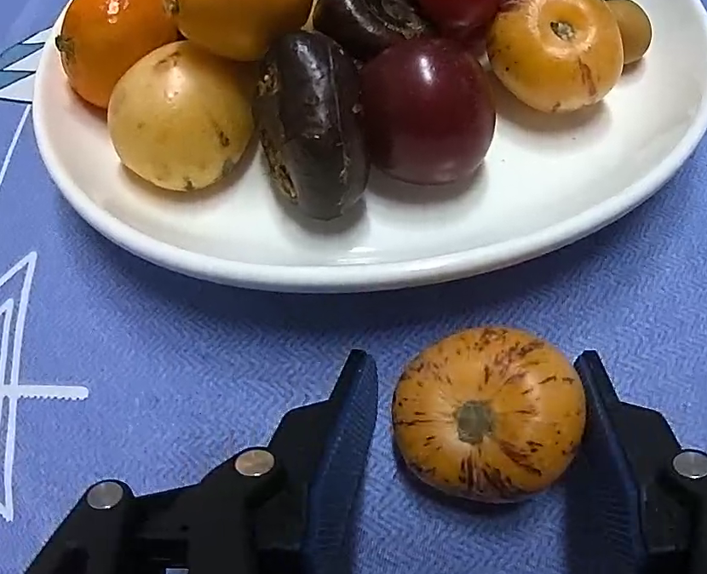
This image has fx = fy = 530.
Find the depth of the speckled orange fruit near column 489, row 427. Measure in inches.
3.7 in
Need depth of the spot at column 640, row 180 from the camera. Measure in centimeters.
10.9 cm
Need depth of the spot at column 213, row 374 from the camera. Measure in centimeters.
13.7 cm
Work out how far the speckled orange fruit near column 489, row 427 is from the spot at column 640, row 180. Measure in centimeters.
6.9 cm
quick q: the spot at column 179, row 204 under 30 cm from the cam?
yes
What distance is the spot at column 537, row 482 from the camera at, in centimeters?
9.5 cm
